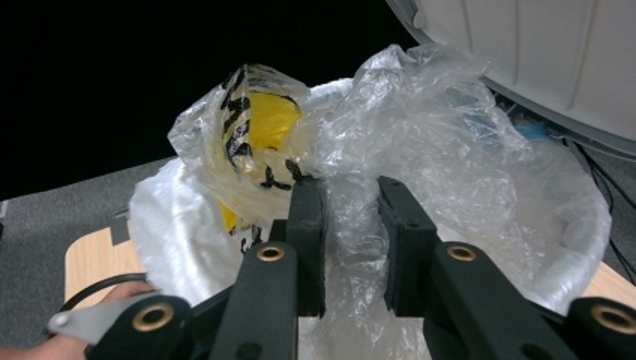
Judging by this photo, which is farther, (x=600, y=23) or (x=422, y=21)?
(x=422, y=21)

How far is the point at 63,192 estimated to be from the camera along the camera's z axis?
1.34m

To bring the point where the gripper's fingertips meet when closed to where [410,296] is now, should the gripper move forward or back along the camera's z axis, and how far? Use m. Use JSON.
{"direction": "back", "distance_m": 0.034}

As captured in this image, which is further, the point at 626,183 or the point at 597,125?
the point at 626,183

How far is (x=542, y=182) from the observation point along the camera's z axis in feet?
0.57

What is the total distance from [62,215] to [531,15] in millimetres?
1573

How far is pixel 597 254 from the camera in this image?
0.436 feet

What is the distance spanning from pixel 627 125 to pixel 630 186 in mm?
1678

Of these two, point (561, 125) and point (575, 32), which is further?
point (561, 125)

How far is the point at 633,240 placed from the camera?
1.17 metres

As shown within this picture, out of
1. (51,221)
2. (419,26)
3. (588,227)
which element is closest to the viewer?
(588,227)

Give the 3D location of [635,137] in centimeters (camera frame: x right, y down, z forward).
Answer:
(13.7, -1.8, 14.0)

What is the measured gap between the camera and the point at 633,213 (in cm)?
125.2

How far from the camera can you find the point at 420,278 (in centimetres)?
7.7

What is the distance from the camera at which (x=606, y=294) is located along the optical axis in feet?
1.24

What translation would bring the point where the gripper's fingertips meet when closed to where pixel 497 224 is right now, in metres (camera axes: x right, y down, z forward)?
(0.071, 0.013, 0.031)

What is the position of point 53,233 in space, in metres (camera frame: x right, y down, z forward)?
(-0.981, 0.199, 1.200)

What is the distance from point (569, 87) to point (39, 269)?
4.812 feet

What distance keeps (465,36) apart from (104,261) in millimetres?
457

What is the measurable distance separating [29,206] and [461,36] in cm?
166.1

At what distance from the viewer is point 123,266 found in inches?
15.86

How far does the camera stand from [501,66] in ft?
0.60

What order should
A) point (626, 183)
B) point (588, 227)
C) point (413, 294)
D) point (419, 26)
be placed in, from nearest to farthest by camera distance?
1. point (413, 294)
2. point (588, 227)
3. point (419, 26)
4. point (626, 183)

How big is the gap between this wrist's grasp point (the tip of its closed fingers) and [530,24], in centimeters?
11.7

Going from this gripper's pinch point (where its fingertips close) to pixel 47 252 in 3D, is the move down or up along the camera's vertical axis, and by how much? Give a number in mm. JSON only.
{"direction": "down", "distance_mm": 253}

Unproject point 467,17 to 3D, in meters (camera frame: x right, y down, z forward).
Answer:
(0.080, -0.087, 0.173)

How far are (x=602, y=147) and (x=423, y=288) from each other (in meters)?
0.15
